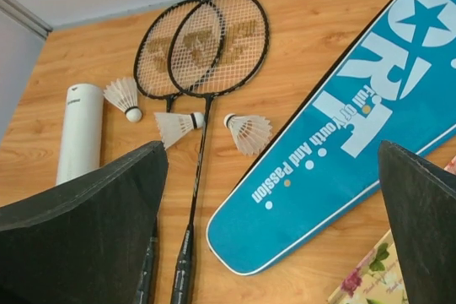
**Question:** How big is the gap between the gripper tips and the cover @ (424, 74)?
**Answer:** roughly 414 millimetres

